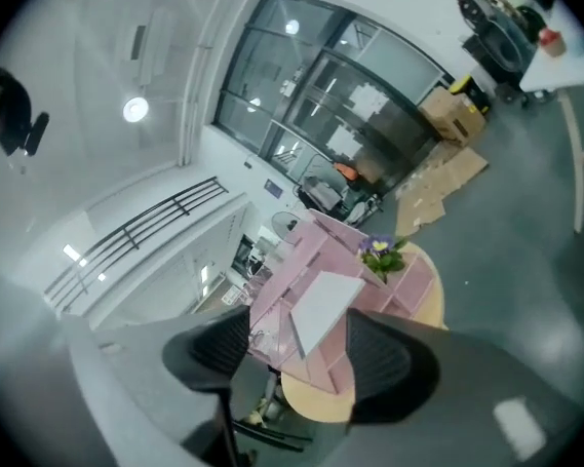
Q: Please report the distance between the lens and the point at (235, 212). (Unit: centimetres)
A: 365.5 cm from the camera.
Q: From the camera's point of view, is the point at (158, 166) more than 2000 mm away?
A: yep
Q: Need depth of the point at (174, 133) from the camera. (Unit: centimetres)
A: Maybe 332.4 cm.
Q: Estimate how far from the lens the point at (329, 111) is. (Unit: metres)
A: I'd estimate 2.324 m.
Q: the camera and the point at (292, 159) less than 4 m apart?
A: yep
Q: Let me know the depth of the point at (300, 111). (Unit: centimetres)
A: Estimated at 253.5 cm.
